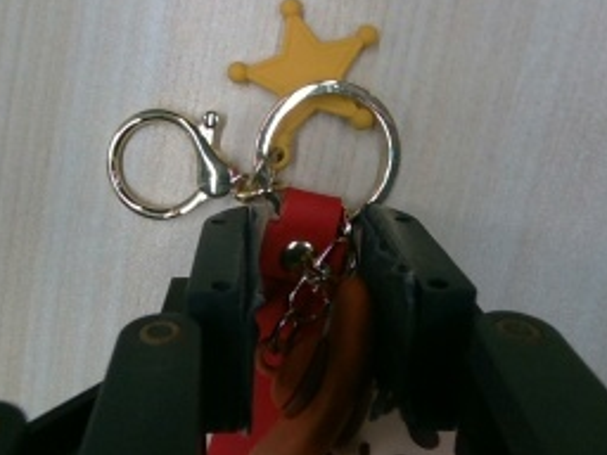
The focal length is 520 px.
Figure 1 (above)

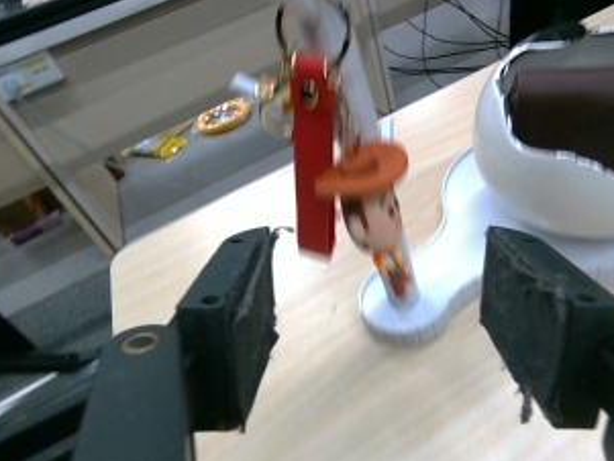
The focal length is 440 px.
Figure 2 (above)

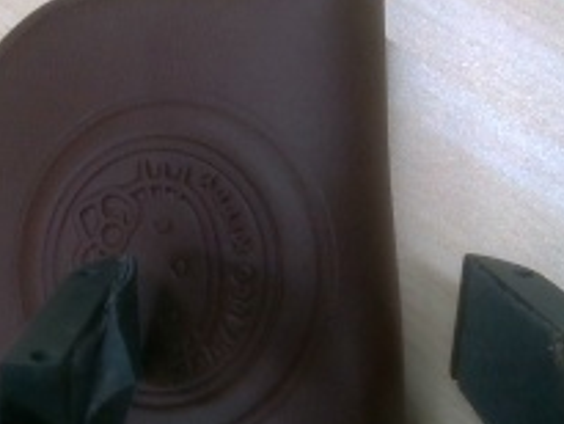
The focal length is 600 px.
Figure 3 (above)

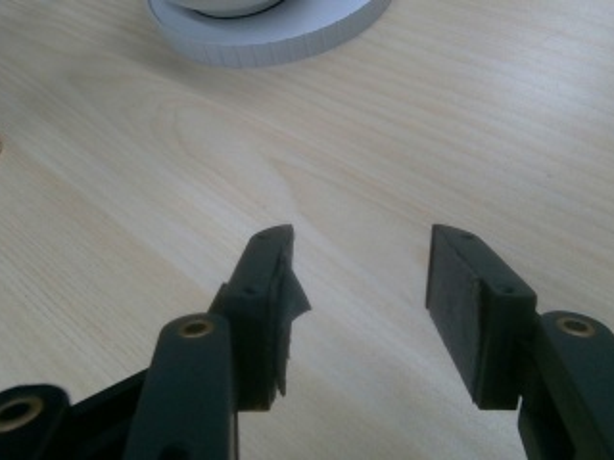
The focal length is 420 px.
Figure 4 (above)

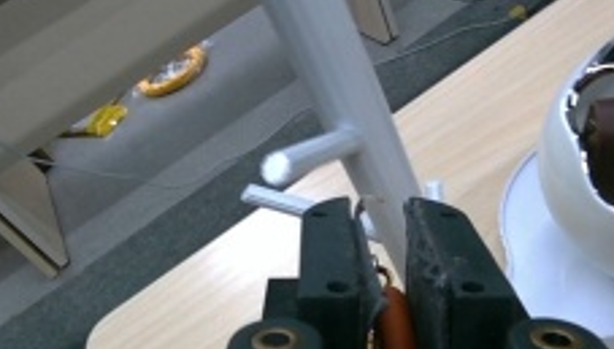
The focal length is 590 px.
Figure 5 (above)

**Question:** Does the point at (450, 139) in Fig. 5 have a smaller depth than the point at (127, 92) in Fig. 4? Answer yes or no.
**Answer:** no

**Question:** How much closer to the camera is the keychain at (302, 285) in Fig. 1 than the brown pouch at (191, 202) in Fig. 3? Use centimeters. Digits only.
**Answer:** 2.2

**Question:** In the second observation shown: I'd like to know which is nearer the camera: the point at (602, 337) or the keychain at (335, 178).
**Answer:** point at (602, 337)

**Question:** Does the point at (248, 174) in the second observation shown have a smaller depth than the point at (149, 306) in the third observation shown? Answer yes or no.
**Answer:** no

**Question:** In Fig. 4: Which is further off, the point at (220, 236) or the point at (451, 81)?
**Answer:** point at (451, 81)

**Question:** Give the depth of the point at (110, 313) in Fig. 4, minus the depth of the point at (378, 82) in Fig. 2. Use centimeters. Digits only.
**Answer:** -161.6

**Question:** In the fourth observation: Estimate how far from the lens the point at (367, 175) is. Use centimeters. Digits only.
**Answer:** 19.4

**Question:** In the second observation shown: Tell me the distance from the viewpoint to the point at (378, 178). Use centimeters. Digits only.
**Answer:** 18.6

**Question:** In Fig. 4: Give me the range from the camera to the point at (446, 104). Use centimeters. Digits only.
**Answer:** 21.0

